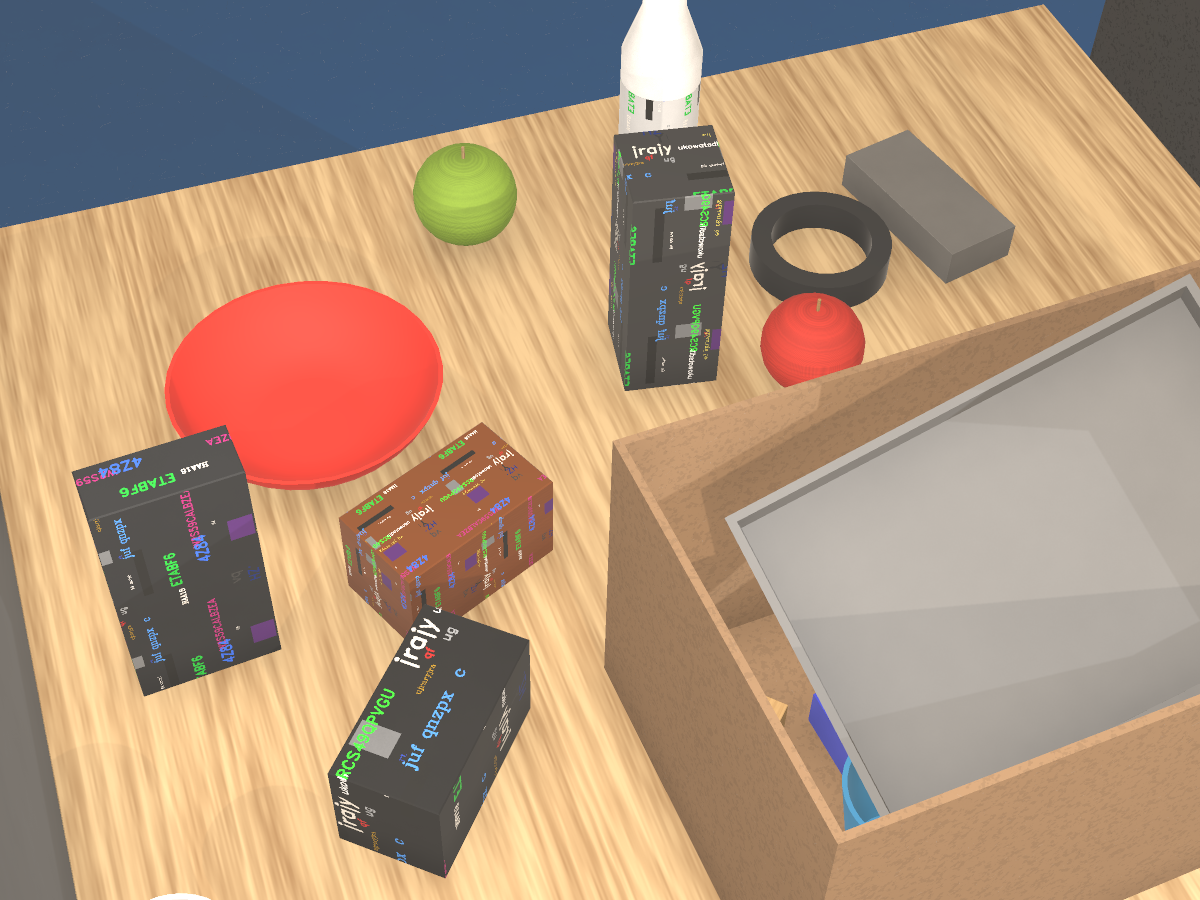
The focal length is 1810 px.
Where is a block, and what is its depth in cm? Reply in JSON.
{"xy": [928, 206], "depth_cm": 138.2}
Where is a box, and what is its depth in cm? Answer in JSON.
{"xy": [668, 255], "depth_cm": 119.8}
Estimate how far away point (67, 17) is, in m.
2.782
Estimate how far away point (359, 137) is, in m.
2.612
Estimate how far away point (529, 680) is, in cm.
109.5
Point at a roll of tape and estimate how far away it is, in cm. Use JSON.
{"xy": [825, 217], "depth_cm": 140.0}
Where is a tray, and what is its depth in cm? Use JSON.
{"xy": [1002, 559], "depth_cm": 98.8}
